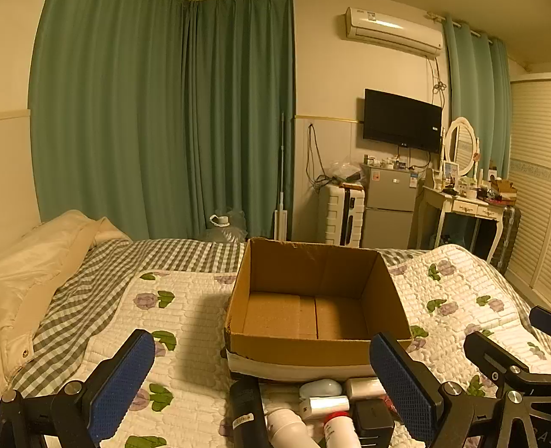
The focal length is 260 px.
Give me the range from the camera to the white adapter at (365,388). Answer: 26.6 cm.
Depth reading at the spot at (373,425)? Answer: 20.8 cm.
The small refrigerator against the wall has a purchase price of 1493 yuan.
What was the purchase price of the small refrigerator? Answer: 1493 yuan
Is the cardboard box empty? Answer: Yes, the cardboard box is empty.
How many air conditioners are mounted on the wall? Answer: There is one air conditioner on the wall.
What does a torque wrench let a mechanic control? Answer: It lets a mechanic control how tightly a bolt or nut is turned.
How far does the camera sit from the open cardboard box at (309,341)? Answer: 24.8 cm.
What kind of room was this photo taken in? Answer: A bedroom
